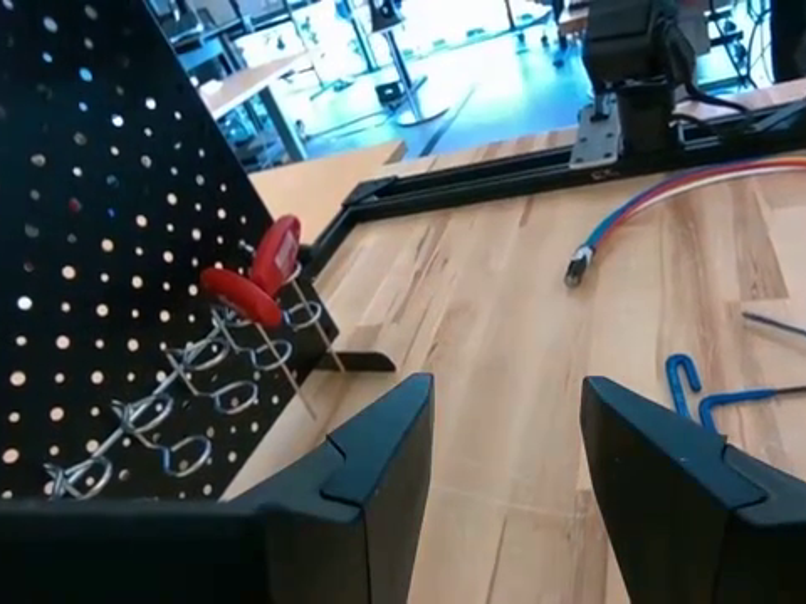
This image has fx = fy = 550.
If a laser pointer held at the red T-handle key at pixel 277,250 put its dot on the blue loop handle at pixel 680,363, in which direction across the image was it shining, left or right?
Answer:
right
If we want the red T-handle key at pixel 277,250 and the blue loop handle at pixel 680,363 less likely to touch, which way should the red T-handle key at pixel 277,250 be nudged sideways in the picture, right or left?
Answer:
left
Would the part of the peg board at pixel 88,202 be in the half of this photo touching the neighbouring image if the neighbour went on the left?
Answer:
yes
